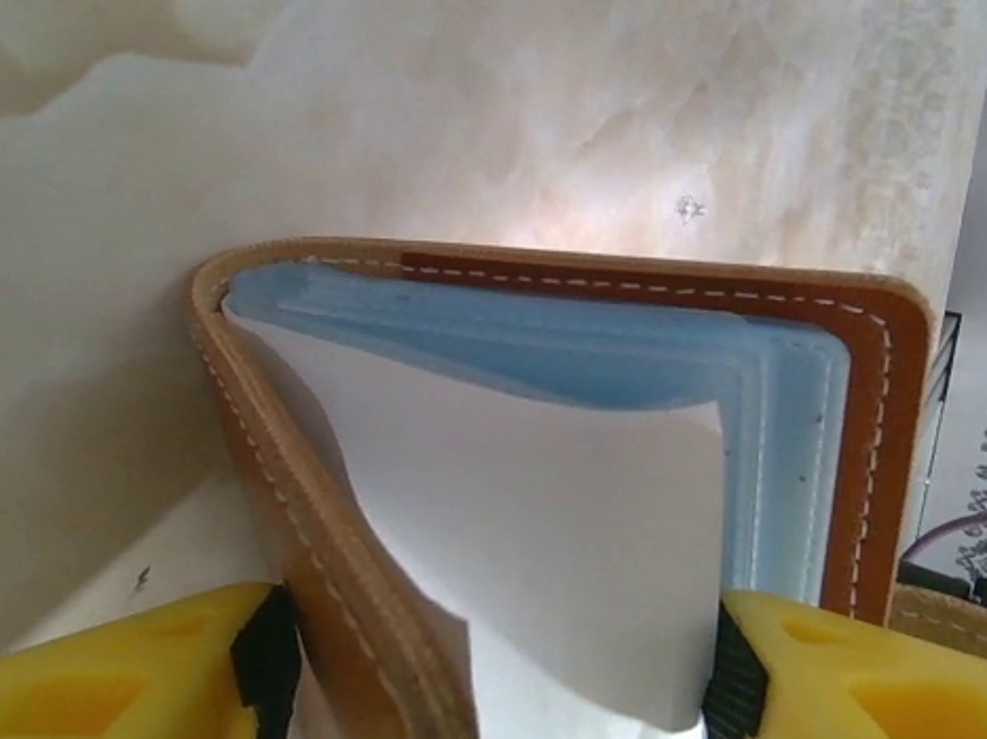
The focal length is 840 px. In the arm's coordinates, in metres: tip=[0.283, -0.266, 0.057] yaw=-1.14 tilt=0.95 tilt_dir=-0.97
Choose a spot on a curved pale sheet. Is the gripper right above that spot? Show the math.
Curved pale sheet: at (548, 528)
Where the gripper would land: (498, 626)
Gap right in the picture ≈ -0.001 m
Gap up in the picture ≈ 0.016 m
Picture right, in the arm's axes = (cos(yaw), sin(yaw)) = (cos(-1.14), sin(-1.14)) = (0.418, -0.909)
Picture up, in the arm's axes = (-sin(yaw), cos(yaw)) = (0.909, 0.418)
Move = gap right × picture right + gap up × picture up = -0.001 × (0.418, -0.909) + 0.016 × (0.909, 0.418) = (0.014, 0.008) m
Target = tip + move = (0.283, -0.266) + (0.014, 0.008) = (0.297, -0.258) m
Distance to move = √(0.014² + 0.008²) = 0.016 m
Lined up (within 0.02 m)? 0.016 < 0.02, so yes
